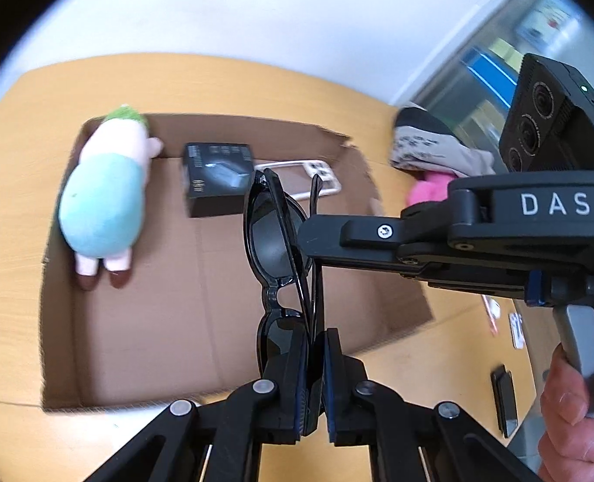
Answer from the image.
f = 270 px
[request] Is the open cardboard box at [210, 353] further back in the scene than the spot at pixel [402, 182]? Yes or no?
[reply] no
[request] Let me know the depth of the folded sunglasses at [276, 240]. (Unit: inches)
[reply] 5.3
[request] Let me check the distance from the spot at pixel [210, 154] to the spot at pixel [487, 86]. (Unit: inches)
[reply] 37.2
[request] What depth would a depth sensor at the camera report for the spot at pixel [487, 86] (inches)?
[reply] 25.5
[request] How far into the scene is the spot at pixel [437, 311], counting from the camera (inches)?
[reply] 17.6
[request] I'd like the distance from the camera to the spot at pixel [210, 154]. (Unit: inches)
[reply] 13.4
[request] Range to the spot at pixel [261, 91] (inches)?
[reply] 22.6
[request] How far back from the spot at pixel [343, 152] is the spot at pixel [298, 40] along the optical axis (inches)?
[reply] 5.7
